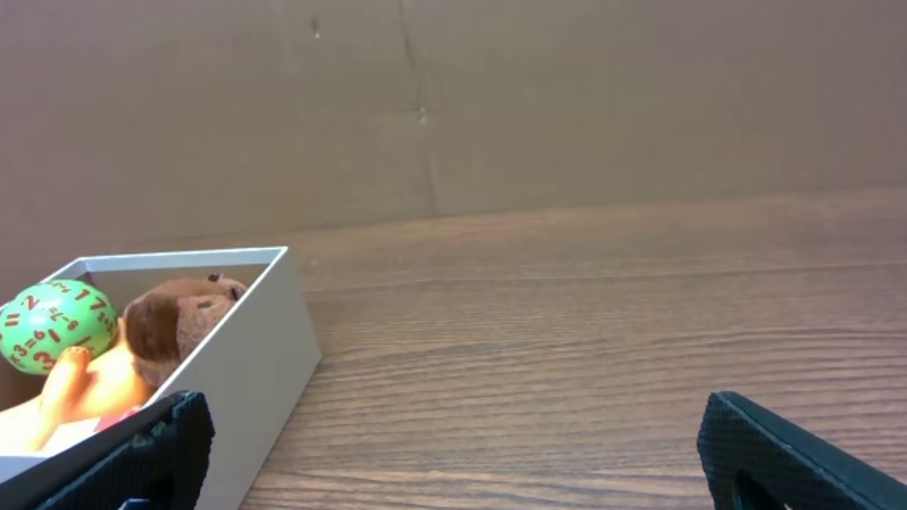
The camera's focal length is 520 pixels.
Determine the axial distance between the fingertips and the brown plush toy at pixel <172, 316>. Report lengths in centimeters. 18.6 cm
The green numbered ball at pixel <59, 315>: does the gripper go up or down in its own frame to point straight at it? Down
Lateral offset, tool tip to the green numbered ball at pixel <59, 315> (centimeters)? Left by 25.9 cm
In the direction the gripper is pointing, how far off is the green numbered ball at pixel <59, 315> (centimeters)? 21.1 cm
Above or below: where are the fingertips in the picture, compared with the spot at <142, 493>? Above
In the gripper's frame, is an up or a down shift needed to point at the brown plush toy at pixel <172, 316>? Down
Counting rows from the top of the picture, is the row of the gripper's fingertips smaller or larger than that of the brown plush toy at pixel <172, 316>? Larger
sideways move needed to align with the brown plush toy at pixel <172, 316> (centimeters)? Left by 16.7 cm
